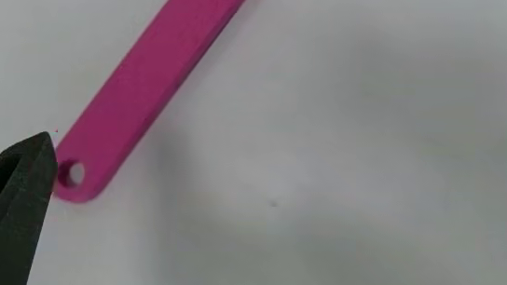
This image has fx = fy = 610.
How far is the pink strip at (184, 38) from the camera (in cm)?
19.6
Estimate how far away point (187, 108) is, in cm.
19.1
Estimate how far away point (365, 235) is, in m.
0.179
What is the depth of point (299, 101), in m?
0.188
